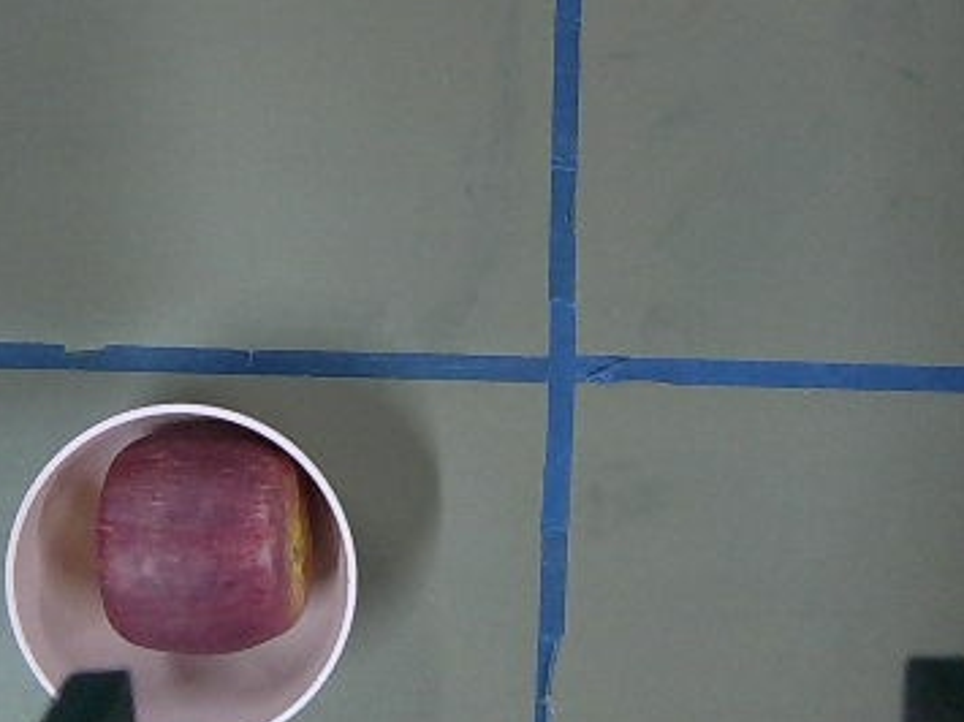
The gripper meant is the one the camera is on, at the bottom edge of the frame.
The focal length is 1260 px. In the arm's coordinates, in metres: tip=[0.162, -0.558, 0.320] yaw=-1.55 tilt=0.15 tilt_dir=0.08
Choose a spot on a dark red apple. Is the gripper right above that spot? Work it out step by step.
Dark red apple: pixel (205, 519)
Where the gripper would land: (466, 427)
Error right in the picture ≈ -0.086 m
Error up in the picture ≈ -0.021 m
Picture right, in the arm's axes = (cos(yaw), sin(yaw)) = (cos(-1.55), sin(-1.55)) = (0.021, -1.000)
Picture up, in the arm's axes = (-sin(yaw), cos(yaw)) = (1.000, 0.021)
Move = error right * picture right + error up * picture up = -0.086 * (0.021, -1.000) + (-0.021) * (1.000, 0.021) = (-0.023, 0.086) m
Goal = tip + move = (0.162, -0.558) + (-0.023, 0.086) = (0.139, -0.472) m
Length of the move = sqrt((-0.023)^2 + 0.086^2) = 0.089 m
Lined up (within 0.02 m)? 0.089 >= 0.02, so no
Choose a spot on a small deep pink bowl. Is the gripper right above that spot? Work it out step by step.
Small deep pink bowl: pixel (199, 704)
Where the gripper would land: (466, 427)
Error right in the picture ≈ -0.097 m
Error up in the picture ≈ -0.094 m
Picture right, in the arm's axes = (cos(yaw), sin(yaw)) = (cos(-1.55), sin(-1.55)) = (0.021, -1.000)
Picture up, in the arm's axes = (-sin(yaw), cos(yaw)) = (1.000, 0.021)
Move = error right * picture right + error up * picture up = -0.097 * (0.021, -1.000) + (-0.094) * (1.000, 0.021) = (-0.096, 0.095) m
Goal = tip + move = (0.162, -0.558) + (-0.096, 0.095) = (0.066, -0.463) m
Length of the move = sqrt((-0.096)^2 + 0.095^2) = 0.135 m
Lined up (within 0.02 m)? 0.135 >= 0.02, so no
